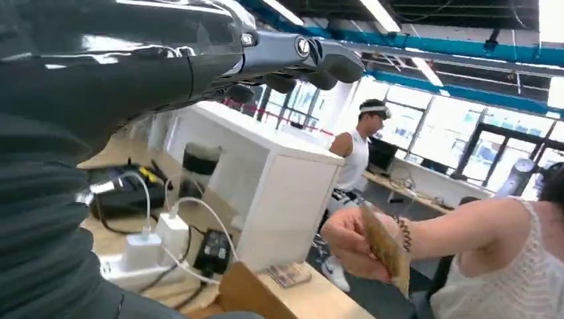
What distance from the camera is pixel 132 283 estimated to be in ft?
1.137

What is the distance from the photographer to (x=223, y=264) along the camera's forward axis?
0.446 m

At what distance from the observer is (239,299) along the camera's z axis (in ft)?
0.915
